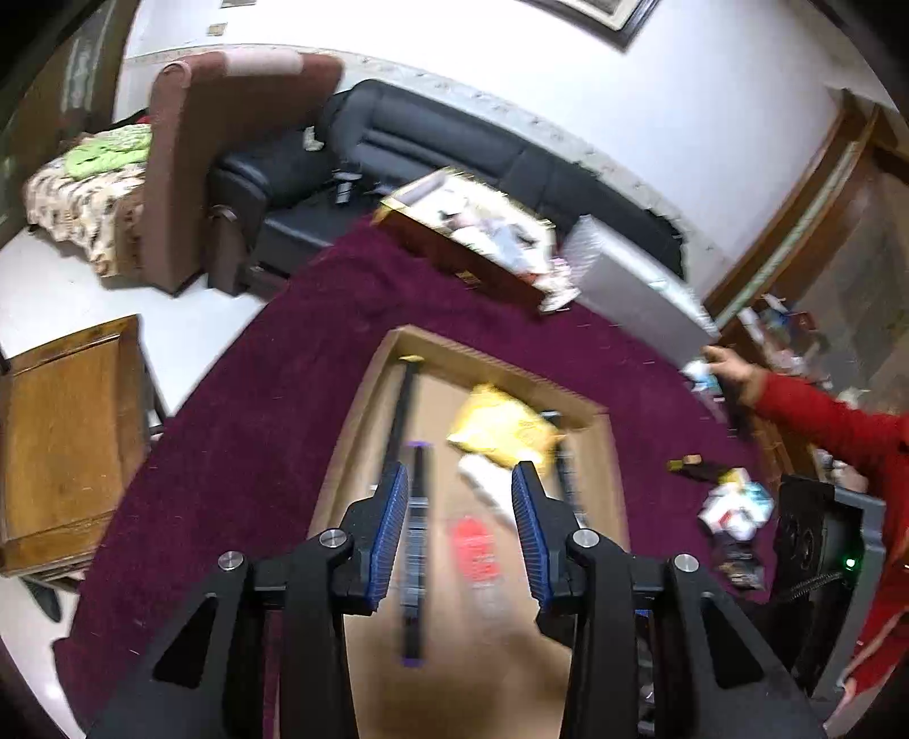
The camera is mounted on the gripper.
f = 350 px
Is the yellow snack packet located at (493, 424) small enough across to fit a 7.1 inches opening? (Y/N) Y.
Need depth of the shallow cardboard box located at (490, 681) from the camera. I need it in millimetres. The shallow cardboard box located at (490, 681) appears at a camera distance of 157 millimetres.
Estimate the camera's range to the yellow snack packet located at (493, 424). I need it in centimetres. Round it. Along the camera's viewing axis, the yellow snack packet located at (493, 424) is 26 centimetres out.
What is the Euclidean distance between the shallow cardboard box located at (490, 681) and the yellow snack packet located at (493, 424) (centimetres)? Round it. Going straight from the shallow cardboard box located at (490, 681) to the yellow snack packet located at (493, 424) covers 18 centimetres.
